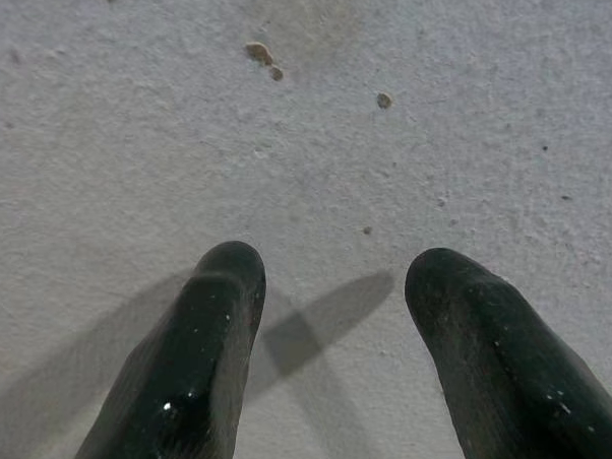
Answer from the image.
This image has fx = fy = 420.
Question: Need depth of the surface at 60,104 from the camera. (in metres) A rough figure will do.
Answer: 0.09 metres

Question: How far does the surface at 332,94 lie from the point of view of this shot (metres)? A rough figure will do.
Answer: 0.09 metres

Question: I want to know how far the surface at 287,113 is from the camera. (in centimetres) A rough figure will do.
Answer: 9 centimetres

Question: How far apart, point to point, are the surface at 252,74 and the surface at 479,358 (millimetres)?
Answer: 69 millimetres

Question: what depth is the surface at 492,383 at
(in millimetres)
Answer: 65 millimetres

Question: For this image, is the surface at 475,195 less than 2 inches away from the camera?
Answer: Nope

